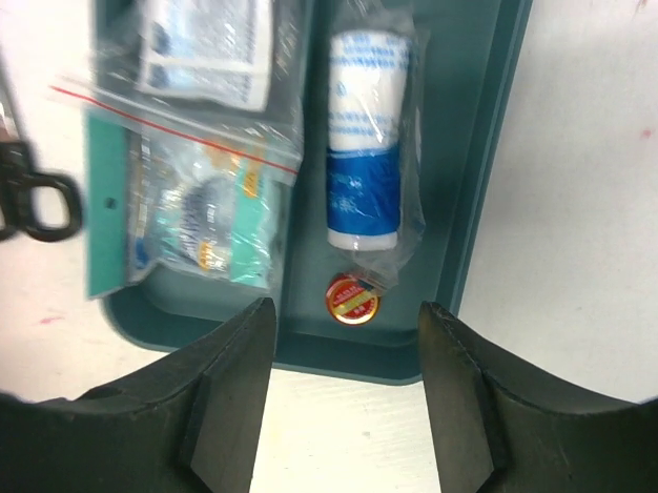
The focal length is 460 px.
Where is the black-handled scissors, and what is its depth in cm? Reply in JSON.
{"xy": [8, 179], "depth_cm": 20.9}
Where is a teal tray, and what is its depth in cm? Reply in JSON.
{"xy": [166, 310], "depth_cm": 23.0}
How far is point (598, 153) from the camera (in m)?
0.20
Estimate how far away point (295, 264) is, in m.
0.22
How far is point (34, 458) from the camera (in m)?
0.04
